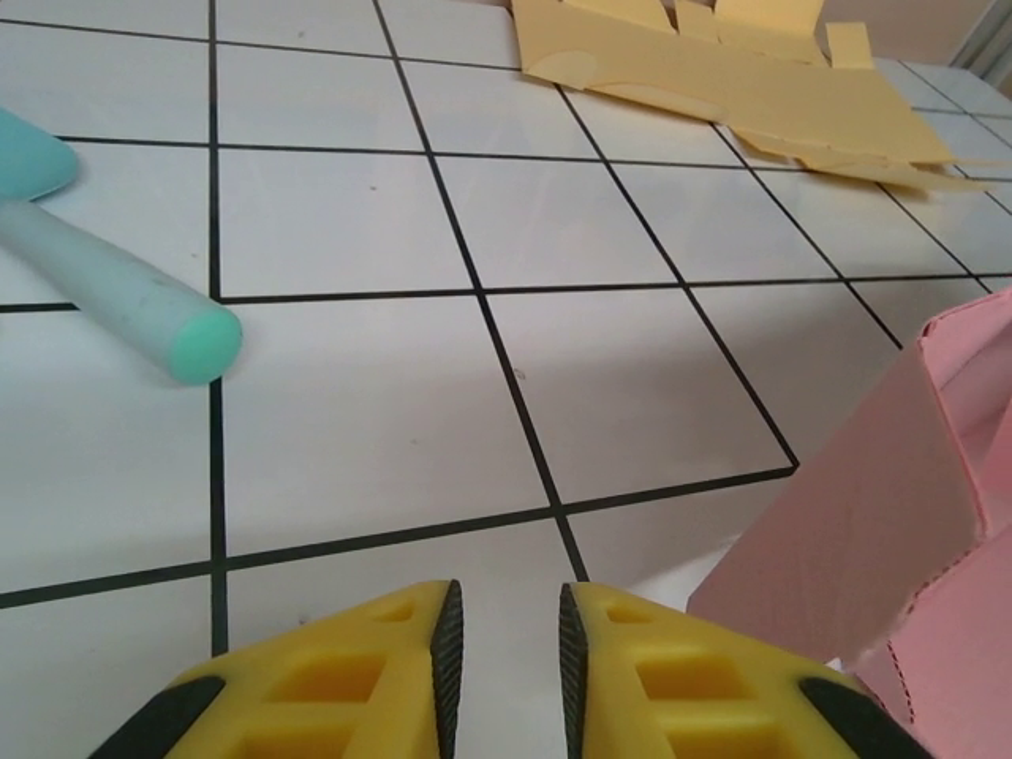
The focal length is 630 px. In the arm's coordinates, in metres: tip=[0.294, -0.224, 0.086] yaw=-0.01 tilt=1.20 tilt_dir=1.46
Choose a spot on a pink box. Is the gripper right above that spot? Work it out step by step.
Pink box: pixel (886, 522)
Spot straight below the gripper: (432, 734)
Offset right in the picture ≈ 0.052 m
Offset up in the picture ≈ 0.010 m
Picture right, in the arm's axes = (cos(yaw), sin(yaw)) = (cos(-0.01), sin(-0.01)) = (1.000, -0.010)
Picture up, in the arm's axes = (-sin(yaw), cos(yaw)) = (0.010, 1.000)
Move = offset right · picture right + offset up · picture up = 0.052 · (1.000, -0.010) + 0.010 · (0.010, 1.000) = (0.052, 0.009) m
New position = tip + move = (0.294, -0.224) + (0.052, 0.009) = (0.346, -0.215) m
Distance to move = √(0.052² + 0.009²) = 0.053 m
Lined up (within 0.02 m)? 0.053 ≥ 0.02, so no
